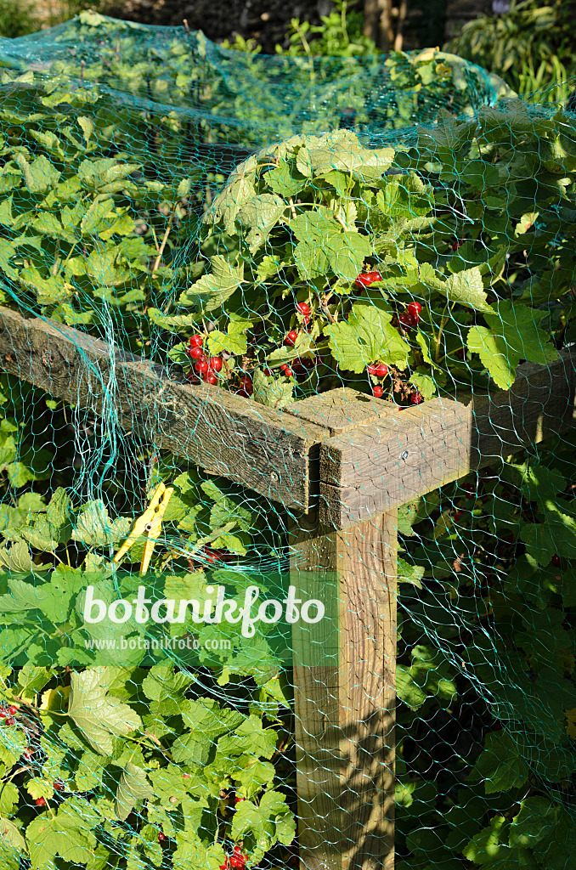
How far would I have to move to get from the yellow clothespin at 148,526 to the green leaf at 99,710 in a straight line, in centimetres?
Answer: distance from the yellow clothespin at 148,526 to the green leaf at 99,710 is roughly 15 centimetres
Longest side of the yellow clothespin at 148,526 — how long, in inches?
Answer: Along its longest axis, the yellow clothespin at 148,526 measures 3 inches.
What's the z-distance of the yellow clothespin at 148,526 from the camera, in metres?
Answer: In this image, the depth of the yellow clothespin at 148,526 is roughly 0.85 metres.
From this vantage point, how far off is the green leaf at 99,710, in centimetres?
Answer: Measured from the camera, the green leaf at 99,710 is 82 centimetres away.
